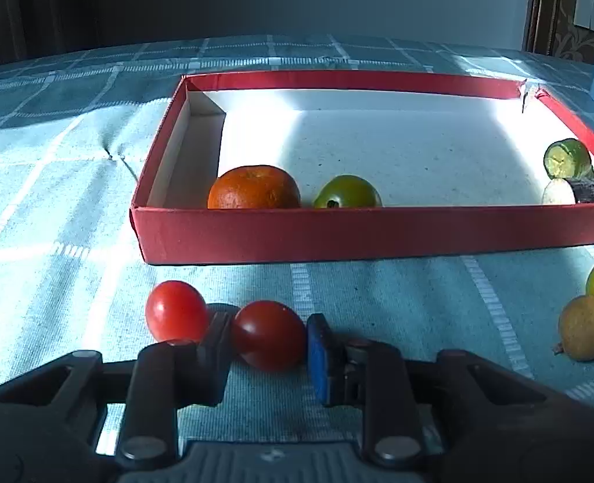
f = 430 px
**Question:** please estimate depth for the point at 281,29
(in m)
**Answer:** 1.088 m

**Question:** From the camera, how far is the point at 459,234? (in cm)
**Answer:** 20.5 cm

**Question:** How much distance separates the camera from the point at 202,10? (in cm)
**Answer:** 107.4 cm

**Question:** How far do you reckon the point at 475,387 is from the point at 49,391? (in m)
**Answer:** 0.090 m

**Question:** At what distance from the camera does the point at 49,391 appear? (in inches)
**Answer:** 3.1 in

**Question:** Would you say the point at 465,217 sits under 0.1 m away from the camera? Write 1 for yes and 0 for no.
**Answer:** 0

